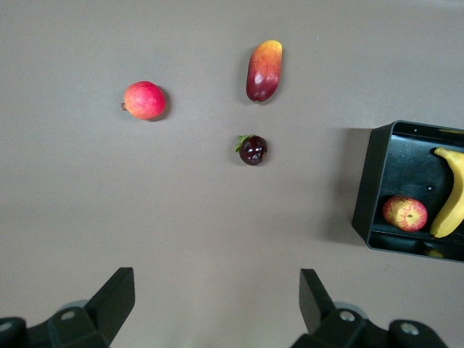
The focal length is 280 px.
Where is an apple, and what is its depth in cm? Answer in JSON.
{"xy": [404, 213], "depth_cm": 55.0}
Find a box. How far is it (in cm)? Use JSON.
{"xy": [409, 163], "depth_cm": 60.2}
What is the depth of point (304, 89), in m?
0.589
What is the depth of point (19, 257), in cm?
66.0
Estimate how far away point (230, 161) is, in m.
0.614
